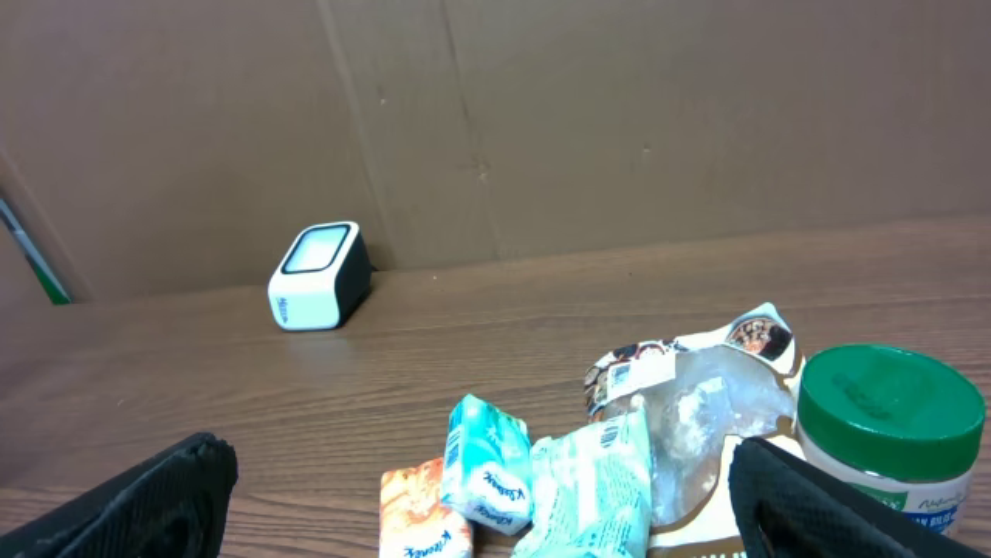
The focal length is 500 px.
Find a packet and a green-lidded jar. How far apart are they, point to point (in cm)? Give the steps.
Packet: pixel (486, 456), depth ≈ 29.5 cm
Green-lidded jar: pixel (889, 405), depth ≈ 21.6 cm
Offset across the image ≈ 18.2 cm
Depth offset = 29.5 − 21.6 = 7.9 cm
Straight-line distance = √(offset across the image² + depth offset²) = √(18.2² + 7.9²) = 19.8 cm
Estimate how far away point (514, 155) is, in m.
0.601
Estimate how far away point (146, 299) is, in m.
0.814
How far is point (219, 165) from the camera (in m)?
0.700
